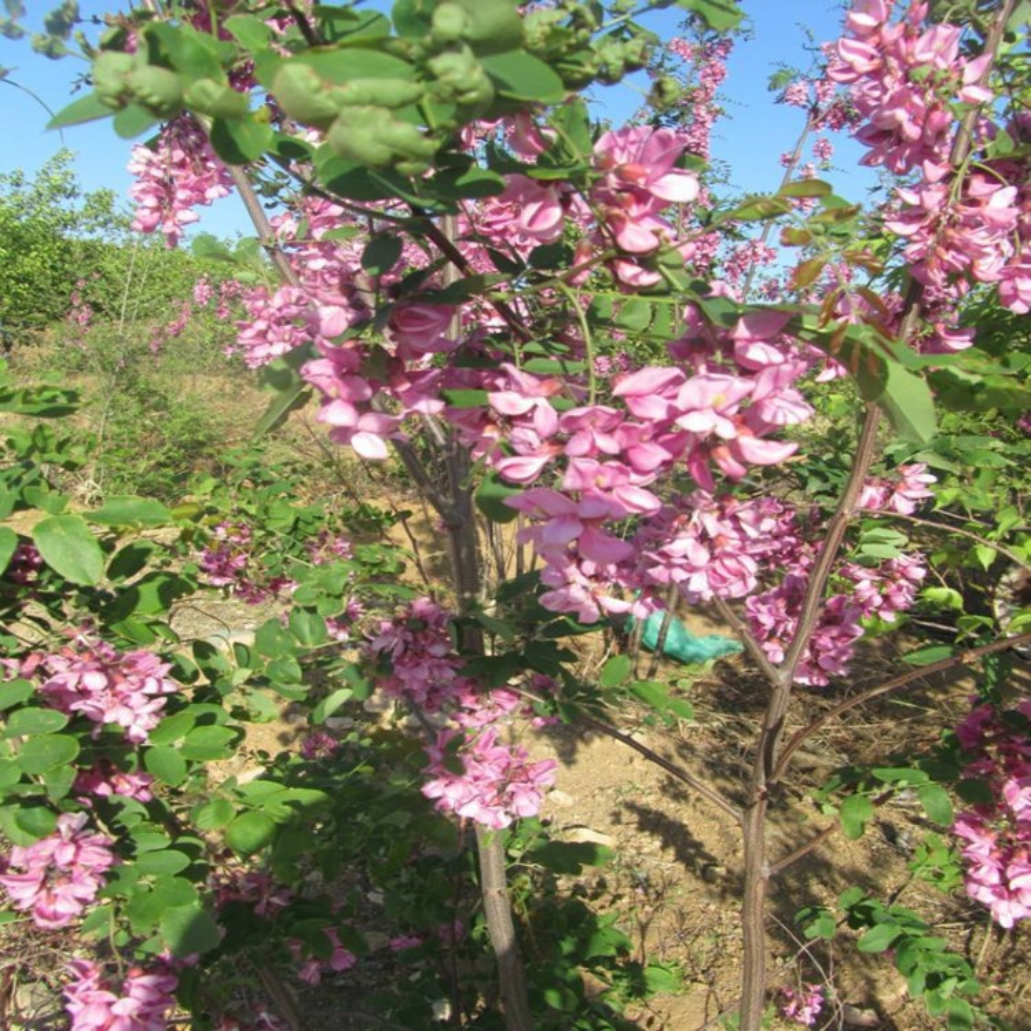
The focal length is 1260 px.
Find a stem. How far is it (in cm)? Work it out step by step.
Pixel: (666, 766)
Edges: (578, 712), (743, 815)
Size in the image = sqrt((743 - 578)^2 + (815 - 712)^2) = 195 px
True size: about 15.5 cm
Distance = focal length * true size / size in the image = 1260 * 15.5 / 195 = 100.2 cm
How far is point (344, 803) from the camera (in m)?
1.02
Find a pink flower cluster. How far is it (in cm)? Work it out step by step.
Pixel: (473, 716)
Edges: (396, 617), (514, 818)
Size in the image = sqrt((514 - 396)^2 + (818 - 617)^2) = 233 px
True size: about 17.9 cm
Distance = focal length * true size / size in the image = 1260 * 17.9 / 233 = 96.8 cm
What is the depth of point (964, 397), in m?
0.62
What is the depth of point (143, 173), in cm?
97.3
